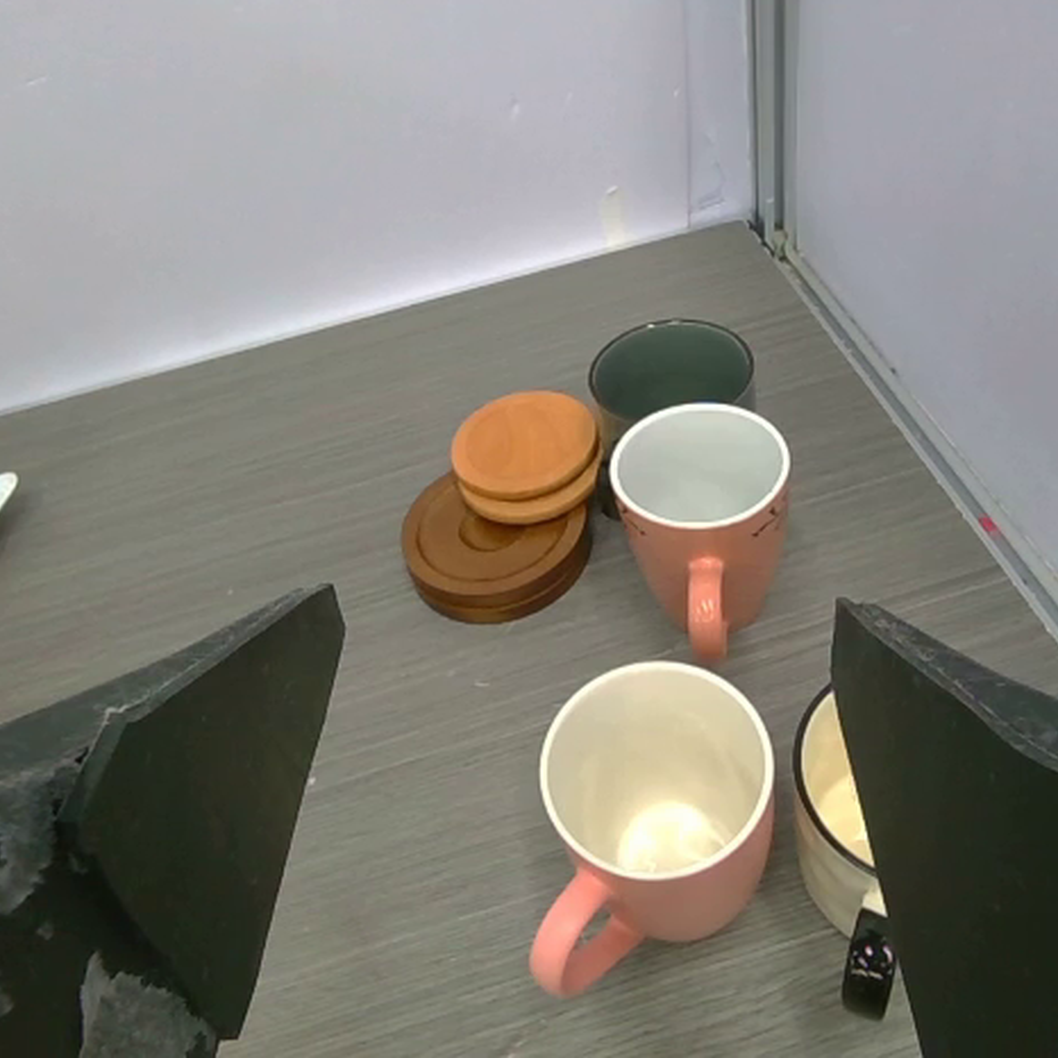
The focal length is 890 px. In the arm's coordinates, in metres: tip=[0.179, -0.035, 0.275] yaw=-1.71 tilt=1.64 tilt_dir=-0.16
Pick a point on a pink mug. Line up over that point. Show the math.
Pink mug: pixel (655, 757)
Going straight down, the gripper lands at: (709, 1037)
Gap right in the picture ≈ -0.011 m
Gap up in the picture ≈ 0.089 m
Picture right, in the arm's axes = (cos(yaw), sin(yaw)) = (cos(-1.71), sin(-1.71)) = (-0.139, -0.990)
Picture up, in the arm's axes = (-sin(yaw), cos(yaw)) = (0.990, -0.139)
Move = gap right × picture right + gap up × picture up = -0.011 × (-0.139, -0.990) + 0.089 × (0.990, -0.139) = (0.090, -0.001) m
New position = tip + move = (0.179, -0.035) + (0.090, -0.001) = (0.269, -0.036) m
Length of the move = √(0.090² + (-0.001)²) = 0.090 m
Lined up to begin with (within 0.02 m)? 0.090 ≥ 0.02, so no
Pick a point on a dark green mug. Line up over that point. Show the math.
Dark green mug: pixel (666, 364)
Going straight down, the gripper lands at: (709, 1037)
Gap right in the picture ≈ 0.009 m (as if seen from straight overhead; perspective puts the point's pixel left of the landing spot)
Gap up in the picture ≈ 0.326 m
Picture right, in the arm's axes = (cos(yaw), sin(yaw)) = (cos(-1.71), sin(-1.71)) = (-0.139, -0.990)
Picture up, in the arm's axes = (-sin(yaw), cos(yaw)) = (0.990, -0.139)
Move = gap right × picture right + gap up × picture up = 0.009 × (-0.139, -0.990) + 0.326 × (0.990, -0.139) = (0.321, -0.054) m
New position = tip + move = (0.179, -0.035) + (0.321, -0.054) = (0.500, -0.089) m
Length of the move = √(0.321² + (-0.054)²) = 0.326 m
Lined up to begin with (within 0.02 m)? 0.326 ≥ 0.02, so no
